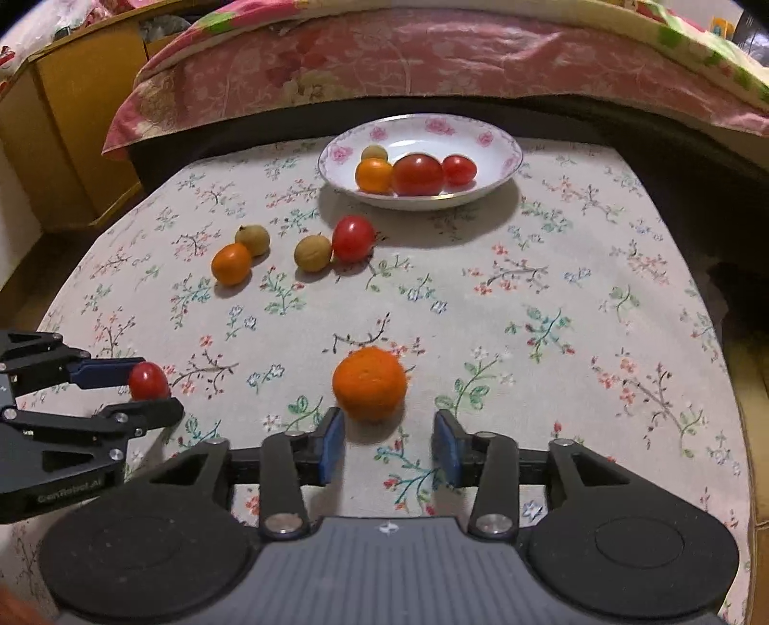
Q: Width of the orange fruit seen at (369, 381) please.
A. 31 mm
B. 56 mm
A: A
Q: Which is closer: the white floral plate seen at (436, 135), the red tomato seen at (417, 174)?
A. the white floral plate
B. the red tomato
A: B
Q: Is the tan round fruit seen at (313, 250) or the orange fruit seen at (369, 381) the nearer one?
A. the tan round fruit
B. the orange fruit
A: B
